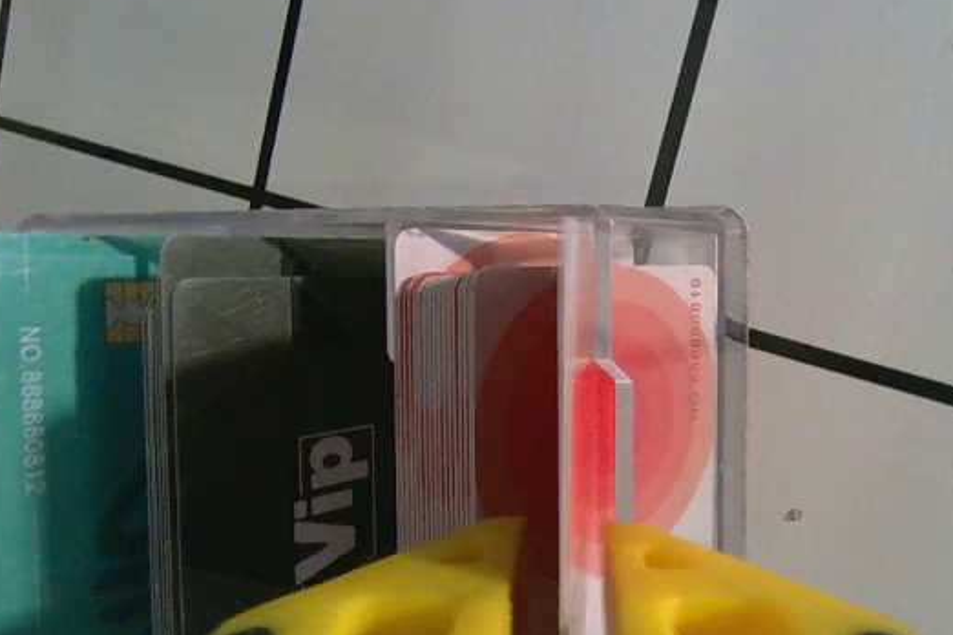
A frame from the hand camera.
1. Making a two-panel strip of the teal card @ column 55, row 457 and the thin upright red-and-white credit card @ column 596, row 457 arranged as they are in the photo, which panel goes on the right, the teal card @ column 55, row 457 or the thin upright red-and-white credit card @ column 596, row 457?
the thin upright red-and-white credit card
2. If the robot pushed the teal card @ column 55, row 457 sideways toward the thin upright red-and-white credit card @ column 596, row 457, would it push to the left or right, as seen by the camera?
right
